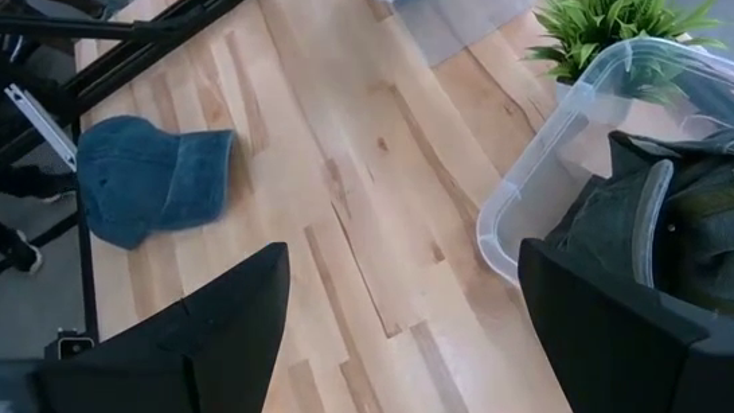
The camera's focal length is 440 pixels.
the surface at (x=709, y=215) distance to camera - 251 millimeters
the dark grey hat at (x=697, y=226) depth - 258 millimeters
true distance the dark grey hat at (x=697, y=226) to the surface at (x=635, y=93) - 132 millimeters
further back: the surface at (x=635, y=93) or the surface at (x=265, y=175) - The surface at (x=265, y=175)
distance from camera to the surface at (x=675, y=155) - 283 millimeters
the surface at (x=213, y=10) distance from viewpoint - 691 millimeters
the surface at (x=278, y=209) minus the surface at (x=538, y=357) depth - 149 millimeters
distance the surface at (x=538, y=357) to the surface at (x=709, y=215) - 195 millimeters
